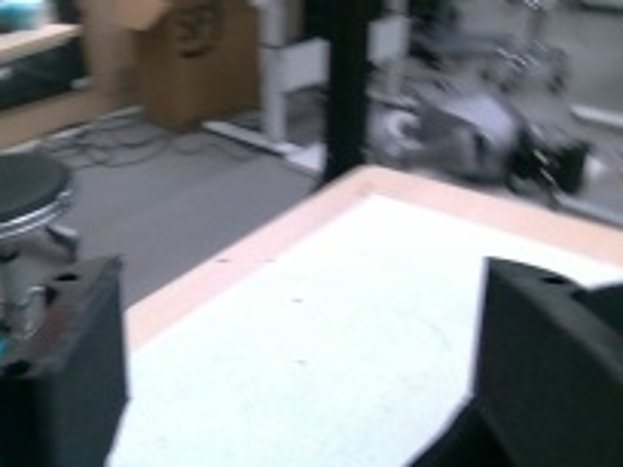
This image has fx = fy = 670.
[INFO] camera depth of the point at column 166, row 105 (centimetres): 281
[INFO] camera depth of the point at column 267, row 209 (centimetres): 218
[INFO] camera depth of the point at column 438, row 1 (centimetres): 385
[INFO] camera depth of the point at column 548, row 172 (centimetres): 216
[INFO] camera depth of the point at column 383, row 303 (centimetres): 61
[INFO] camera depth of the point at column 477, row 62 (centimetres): 371
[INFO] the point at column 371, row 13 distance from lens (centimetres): 153
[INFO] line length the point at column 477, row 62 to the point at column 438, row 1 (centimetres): 45
